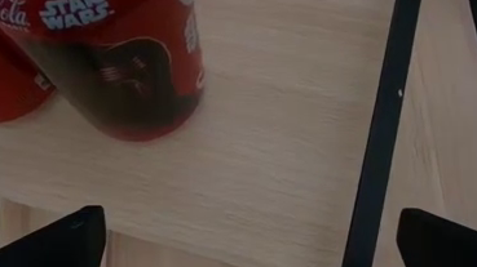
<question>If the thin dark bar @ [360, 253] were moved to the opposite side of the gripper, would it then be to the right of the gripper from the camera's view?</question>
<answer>no</answer>
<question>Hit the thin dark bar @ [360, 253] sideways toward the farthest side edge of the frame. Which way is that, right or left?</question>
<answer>left</answer>
